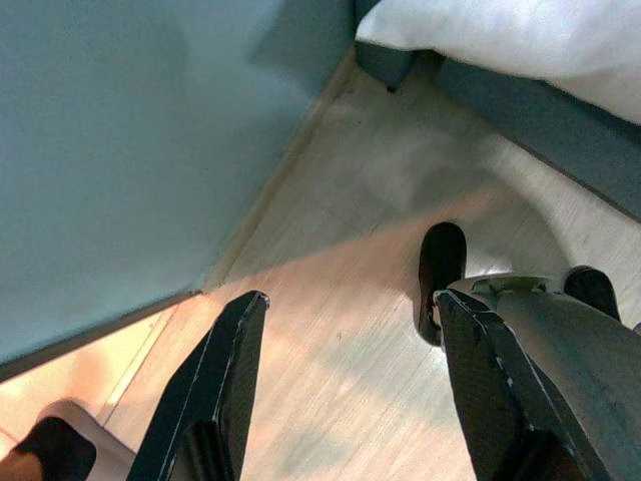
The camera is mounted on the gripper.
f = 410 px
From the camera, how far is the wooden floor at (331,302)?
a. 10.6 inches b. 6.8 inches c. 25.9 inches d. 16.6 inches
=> c.
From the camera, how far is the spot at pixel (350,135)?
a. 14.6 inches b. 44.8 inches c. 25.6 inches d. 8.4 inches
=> c.
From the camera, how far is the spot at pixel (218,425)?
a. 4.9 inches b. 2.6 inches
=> b.
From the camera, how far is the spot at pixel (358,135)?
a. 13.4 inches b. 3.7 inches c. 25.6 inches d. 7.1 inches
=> c.
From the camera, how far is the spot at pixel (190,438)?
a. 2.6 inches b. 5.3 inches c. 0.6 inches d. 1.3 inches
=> a.
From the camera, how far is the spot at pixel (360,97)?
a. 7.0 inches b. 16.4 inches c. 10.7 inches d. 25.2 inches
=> d.
